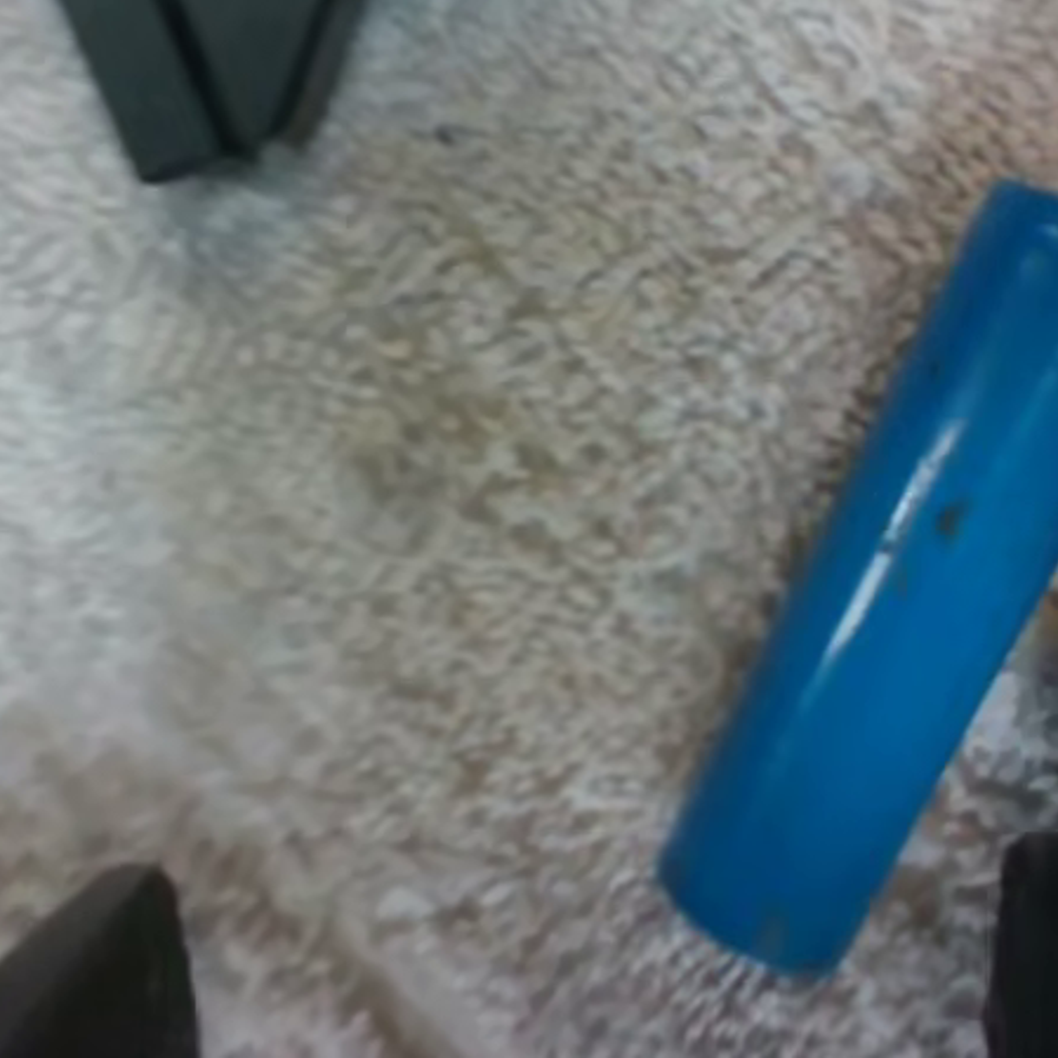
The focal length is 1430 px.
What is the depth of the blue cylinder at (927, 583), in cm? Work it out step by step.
True size ≈ 1.7 cm
Edges: (825, 527), (1017, 632)
Size in the image = √((1017 - 825)² + (632 - 527)²) = 219 px
Depth = focal length · true size / size in the image = 1430 · 1.7 / 219 = 11.1 cm
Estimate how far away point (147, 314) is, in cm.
12.3
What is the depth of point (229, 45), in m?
0.108
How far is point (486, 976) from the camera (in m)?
0.139
